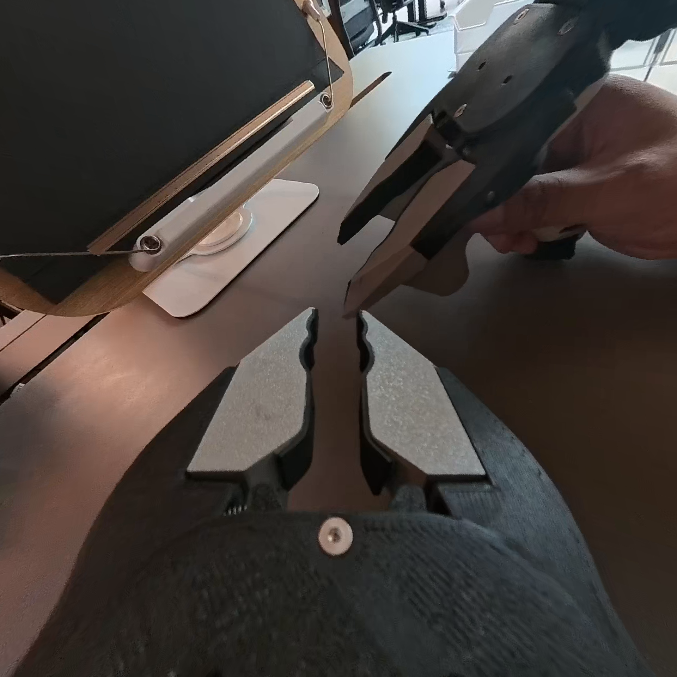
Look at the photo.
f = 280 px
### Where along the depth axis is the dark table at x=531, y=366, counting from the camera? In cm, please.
16cm

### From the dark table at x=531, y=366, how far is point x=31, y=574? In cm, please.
34cm

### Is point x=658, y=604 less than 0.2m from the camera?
Yes

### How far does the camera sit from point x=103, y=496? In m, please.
0.20m

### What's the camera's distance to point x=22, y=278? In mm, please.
159mm

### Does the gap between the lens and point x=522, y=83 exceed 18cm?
No

